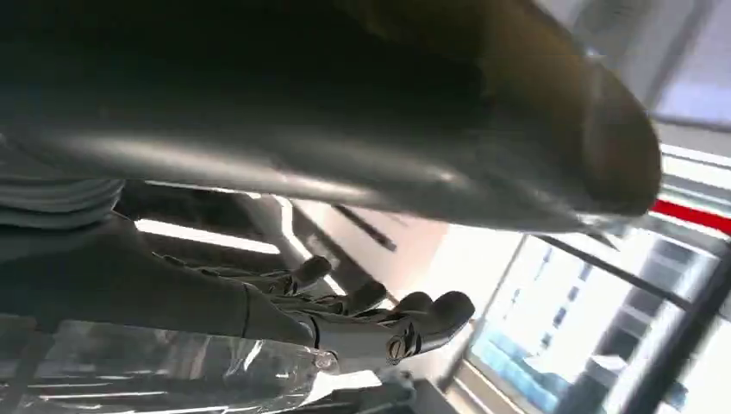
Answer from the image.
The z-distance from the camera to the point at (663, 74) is 100.7 cm.
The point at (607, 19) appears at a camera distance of 87.8 cm.
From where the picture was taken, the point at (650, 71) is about 93.5 cm away.
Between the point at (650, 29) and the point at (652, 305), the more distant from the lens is the point at (652, 305).
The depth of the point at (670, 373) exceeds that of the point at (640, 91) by 141.7 cm.
